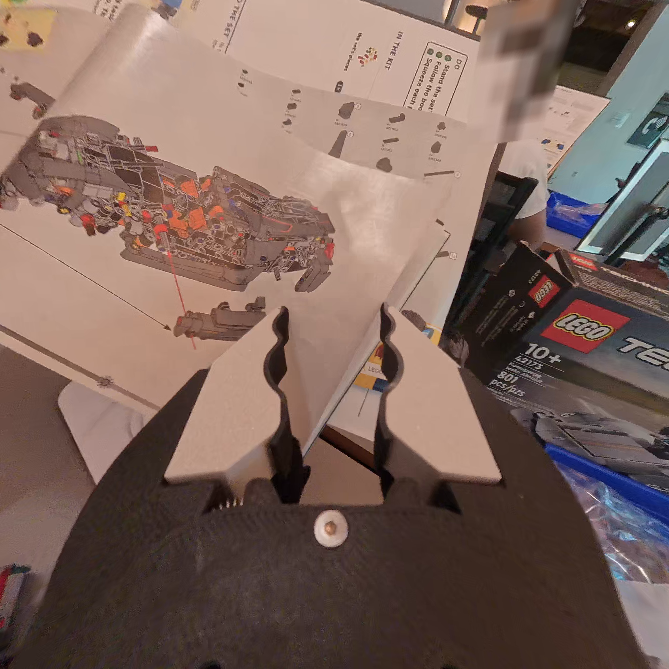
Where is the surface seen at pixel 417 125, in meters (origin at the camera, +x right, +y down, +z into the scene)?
(0.055, -0.139, 0.187)

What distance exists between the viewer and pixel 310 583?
0.141 feet

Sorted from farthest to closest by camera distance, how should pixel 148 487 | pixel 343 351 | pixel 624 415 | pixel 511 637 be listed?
pixel 624 415 → pixel 343 351 → pixel 148 487 → pixel 511 637

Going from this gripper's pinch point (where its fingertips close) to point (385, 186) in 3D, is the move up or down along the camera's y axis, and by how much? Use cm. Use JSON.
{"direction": "up", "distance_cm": 8.0}

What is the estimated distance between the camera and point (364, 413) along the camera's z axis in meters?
0.179

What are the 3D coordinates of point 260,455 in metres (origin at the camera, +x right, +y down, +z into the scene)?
(-0.018, 0.029, 0.067)

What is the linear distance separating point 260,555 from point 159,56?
0.898ft

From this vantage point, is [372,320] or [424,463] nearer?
[424,463]

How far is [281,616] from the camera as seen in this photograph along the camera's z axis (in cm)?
4.0

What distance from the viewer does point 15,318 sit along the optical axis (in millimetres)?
149

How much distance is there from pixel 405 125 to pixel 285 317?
0.161 meters

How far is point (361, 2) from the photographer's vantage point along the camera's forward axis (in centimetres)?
19.4

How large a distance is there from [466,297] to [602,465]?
0.761 m

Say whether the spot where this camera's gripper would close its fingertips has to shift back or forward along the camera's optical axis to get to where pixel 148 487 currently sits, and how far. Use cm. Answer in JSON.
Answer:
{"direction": "back", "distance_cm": 9.4}

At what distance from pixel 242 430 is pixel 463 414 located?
0.192 feet

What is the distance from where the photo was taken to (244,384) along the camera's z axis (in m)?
0.085

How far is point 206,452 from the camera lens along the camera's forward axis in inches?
2.59

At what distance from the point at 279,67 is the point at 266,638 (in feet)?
0.912

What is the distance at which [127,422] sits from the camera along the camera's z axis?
0.314 m

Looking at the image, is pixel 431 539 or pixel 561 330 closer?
pixel 431 539

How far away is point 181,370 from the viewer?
0.156m

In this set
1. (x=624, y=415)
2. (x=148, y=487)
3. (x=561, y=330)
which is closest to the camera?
(x=148, y=487)

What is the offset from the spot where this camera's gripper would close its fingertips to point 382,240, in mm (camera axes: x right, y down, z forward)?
(28, -42, 17)

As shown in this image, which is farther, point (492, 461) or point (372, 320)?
point (372, 320)

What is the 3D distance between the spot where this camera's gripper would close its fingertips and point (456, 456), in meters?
0.101

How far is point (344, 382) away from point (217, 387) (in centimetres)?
9.5

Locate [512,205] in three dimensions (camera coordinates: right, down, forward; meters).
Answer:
(0.480, -0.349, 0.759)
